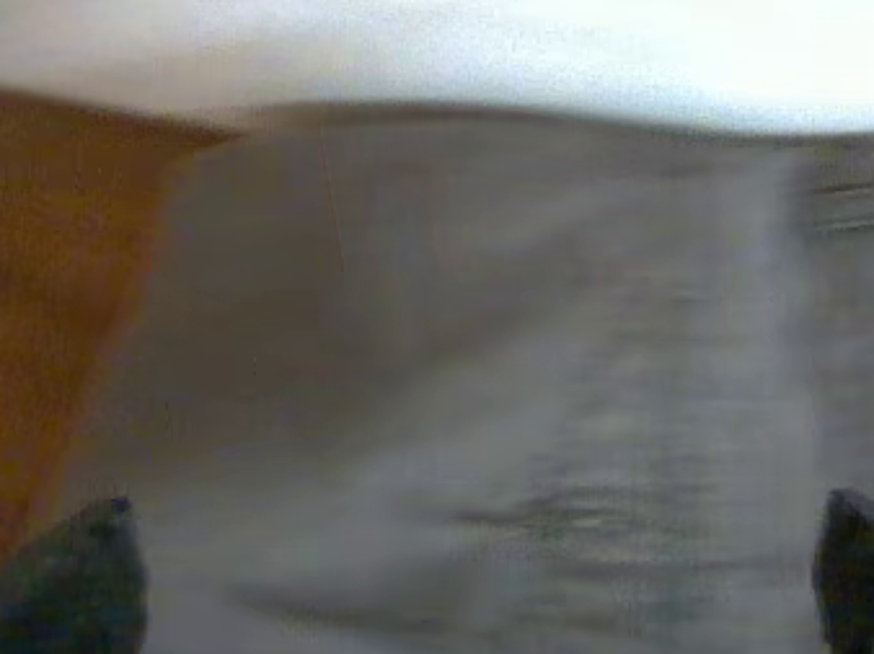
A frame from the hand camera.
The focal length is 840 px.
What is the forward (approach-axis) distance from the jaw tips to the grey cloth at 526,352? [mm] Approx. 148 mm.
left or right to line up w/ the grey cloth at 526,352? My answer: right.
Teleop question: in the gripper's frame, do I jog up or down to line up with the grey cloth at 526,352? Shift down.
